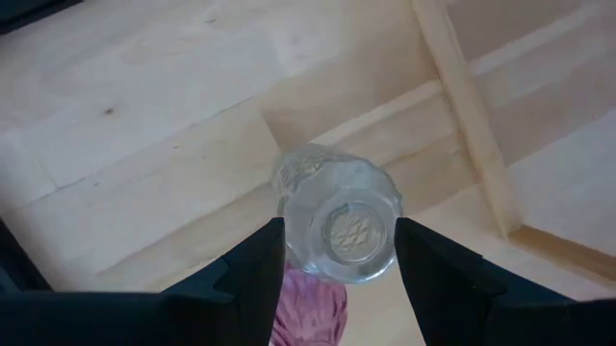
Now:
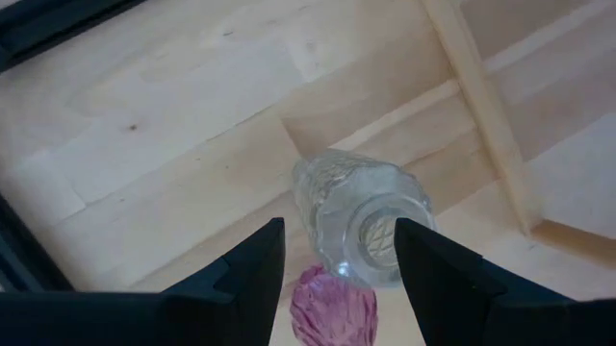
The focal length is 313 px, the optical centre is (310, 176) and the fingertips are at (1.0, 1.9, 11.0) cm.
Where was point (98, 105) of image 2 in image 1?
[72, 86]
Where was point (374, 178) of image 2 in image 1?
[345, 172]
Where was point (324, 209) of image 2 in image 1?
[293, 201]
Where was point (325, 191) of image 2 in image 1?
[294, 184]
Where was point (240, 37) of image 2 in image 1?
[224, 26]
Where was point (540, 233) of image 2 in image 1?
[518, 238]
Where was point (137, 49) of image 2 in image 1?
[117, 32]
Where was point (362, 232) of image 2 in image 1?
[328, 226]
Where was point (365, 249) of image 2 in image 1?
[330, 243]
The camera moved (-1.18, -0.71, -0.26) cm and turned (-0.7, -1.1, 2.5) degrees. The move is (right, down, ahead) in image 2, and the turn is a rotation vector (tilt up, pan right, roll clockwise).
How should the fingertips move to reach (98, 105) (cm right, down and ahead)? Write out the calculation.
In image 1: (72, 86)
Lens distortion: small
Without the rotation = (72, 86) rotated by (0.7, 1.1, -2.5) degrees = (77, 93)
Disparity in x = 77 − 98 = -21 px
Pixels from centre = 77 − 310 = -233 px
Depth = (focal length × move right − pixels from centre × move ahead) / disparity = (313 × (-1.18) − (-233) × (-0.26)) / (-21) = (-369.34 − 60.58) / (-21) = -429.92 / (-21) = 20.5 cm
Right of the camera ≈ -14.1 cm
Down from the camera ≈ -4.7 cm
Offset = (right, down, depth) − fingertips = (-14.1, -4.7, 20.5) − (1.0, 1.9, 11.0) = (-15.1, -6.6, 9.5) cm
Is that point where the fingertips would close? no
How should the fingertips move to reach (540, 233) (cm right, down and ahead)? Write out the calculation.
In image 1: (518, 238)
Lens distortion: small, but the point shifts too little to triangulate reliably
Depth by eye ≈ 26.3 cm
Right of the camera ≈ 19.6 cm
Down from the camera ≈ 4.9 cm
Offset = (right, down, depth) − fingertips = (19.6, 4.9, 26.3) − (1.0, 1.9, 11.0) = (18.6, 3.0, 15.3) cm
Is that point where the fingertips would close? no
